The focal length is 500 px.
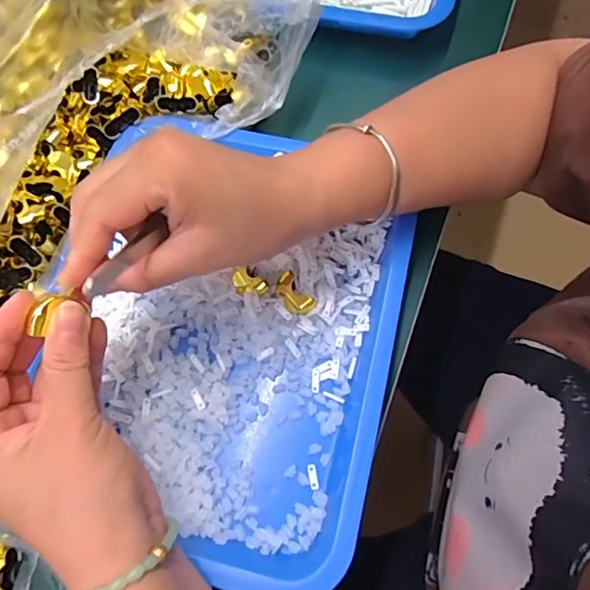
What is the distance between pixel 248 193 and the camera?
0.236m

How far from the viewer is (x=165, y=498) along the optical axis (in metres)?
0.295

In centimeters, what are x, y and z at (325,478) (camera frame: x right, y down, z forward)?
(1.9, 11.0, 30.0)

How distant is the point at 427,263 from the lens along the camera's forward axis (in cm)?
33.9

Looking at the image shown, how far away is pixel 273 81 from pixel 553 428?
0.300m

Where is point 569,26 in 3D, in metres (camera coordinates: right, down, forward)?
(0.720, -0.703, 1.310)

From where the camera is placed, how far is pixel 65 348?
9.21 inches

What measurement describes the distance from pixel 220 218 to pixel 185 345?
0.416 feet

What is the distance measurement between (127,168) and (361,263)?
174 mm

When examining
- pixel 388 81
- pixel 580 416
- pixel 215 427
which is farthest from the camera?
pixel 388 81

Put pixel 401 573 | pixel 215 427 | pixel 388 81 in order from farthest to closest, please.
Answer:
pixel 401 573, pixel 388 81, pixel 215 427

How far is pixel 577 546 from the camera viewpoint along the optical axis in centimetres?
22.1

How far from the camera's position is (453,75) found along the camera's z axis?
31.9 centimetres

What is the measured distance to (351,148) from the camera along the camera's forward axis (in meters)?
0.278

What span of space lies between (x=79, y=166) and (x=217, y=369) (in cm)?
17.7

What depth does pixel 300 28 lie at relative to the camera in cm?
35.4

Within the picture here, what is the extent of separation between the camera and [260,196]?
9.45 inches

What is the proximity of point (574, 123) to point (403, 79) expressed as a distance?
0.564 feet

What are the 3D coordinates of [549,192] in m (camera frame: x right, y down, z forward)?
(0.173, -0.070, 0.340)

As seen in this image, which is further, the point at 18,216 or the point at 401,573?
the point at 401,573

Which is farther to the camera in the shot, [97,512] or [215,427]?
[215,427]

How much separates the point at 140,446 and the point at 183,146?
184 millimetres

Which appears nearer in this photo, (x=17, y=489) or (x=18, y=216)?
(x=17, y=489)
